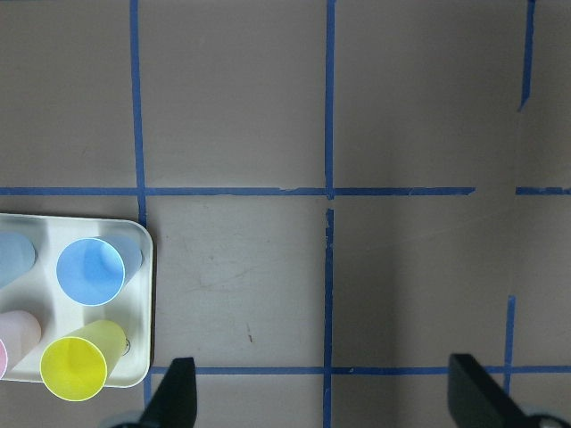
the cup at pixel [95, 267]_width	3in.
